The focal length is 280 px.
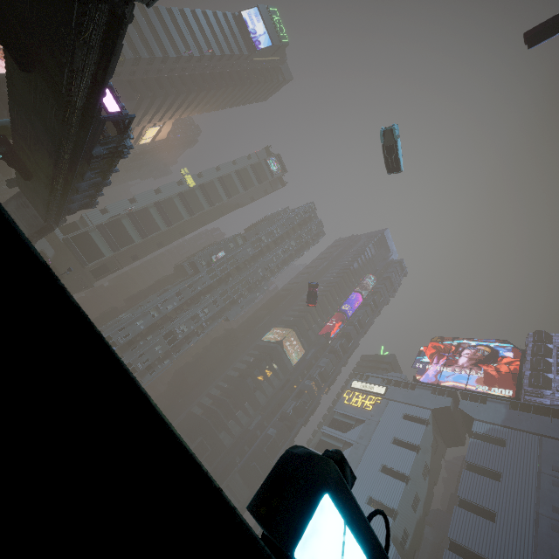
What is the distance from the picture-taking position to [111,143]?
18.4m

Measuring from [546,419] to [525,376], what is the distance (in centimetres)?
3888

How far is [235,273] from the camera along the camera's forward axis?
6869 centimetres

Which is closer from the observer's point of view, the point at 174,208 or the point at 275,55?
the point at 174,208

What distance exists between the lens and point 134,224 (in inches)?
2178

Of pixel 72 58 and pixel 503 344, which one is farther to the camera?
pixel 503 344

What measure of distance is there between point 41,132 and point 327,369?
2991 inches

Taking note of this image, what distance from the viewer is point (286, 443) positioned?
65.6 m

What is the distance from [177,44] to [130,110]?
16043mm

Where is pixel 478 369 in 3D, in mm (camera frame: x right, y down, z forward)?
(43389, 19549, 61031)

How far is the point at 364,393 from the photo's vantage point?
6938cm

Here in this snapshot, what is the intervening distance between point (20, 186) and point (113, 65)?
25851mm

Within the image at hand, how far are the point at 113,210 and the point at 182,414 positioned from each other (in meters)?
47.3

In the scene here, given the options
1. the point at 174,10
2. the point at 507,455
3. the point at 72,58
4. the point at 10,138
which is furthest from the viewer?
the point at 174,10

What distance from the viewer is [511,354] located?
60594 millimetres

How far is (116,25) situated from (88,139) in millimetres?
9333

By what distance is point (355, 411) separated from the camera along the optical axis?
65.9 metres

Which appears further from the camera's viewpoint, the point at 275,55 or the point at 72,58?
the point at 275,55

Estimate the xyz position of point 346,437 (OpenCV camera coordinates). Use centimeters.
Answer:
(1460, 3444, 6106)

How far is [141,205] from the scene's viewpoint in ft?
194

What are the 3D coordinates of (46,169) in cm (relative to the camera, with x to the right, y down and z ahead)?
(-1689, -802, 2028)

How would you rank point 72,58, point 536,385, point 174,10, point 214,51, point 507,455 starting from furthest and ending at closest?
point 536,385 → point 214,51 → point 174,10 → point 507,455 → point 72,58

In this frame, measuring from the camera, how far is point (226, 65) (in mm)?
68125
